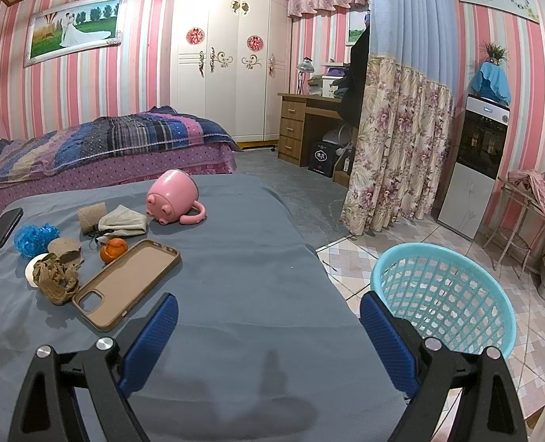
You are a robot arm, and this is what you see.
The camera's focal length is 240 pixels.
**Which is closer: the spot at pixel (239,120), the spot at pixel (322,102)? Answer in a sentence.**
Of the spot at pixel (239,120) and the spot at pixel (322,102), the lower depth value goes to the spot at pixel (322,102).

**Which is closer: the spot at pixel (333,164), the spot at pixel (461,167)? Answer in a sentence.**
Of the spot at pixel (333,164) and the spot at pixel (461,167), the lower depth value goes to the spot at pixel (461,167).

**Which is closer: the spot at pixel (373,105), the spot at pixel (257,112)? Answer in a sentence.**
Of the spot at pixel (373,105) and the spot at pixel (257,112), the lower depth value goes to the spot at pixel (373,105).

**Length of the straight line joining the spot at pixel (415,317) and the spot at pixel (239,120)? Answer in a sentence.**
In the real scene, the spot at pixel (415,317) and the spot at pixel (239,120) are separated by 9 feet, point to point.

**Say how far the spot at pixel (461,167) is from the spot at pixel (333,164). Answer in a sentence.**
distance from the spot at pixel (461,167) to the spot at pixel (333,164) is roughly 4 feet

